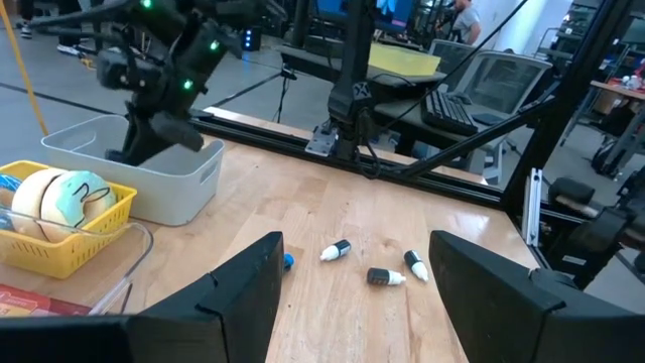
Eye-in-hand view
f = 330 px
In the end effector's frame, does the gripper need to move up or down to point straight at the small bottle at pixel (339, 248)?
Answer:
down
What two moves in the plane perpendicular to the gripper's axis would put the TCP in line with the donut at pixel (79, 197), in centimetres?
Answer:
26.2 to the left, then 6.9 down
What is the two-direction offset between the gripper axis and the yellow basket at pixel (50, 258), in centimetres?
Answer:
27.4 to the left, then 11.7 down
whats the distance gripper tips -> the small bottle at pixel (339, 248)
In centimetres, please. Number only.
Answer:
34.2
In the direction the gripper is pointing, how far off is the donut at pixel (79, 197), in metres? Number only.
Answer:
0.208
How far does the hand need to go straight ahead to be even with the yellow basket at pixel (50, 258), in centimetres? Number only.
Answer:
16.9
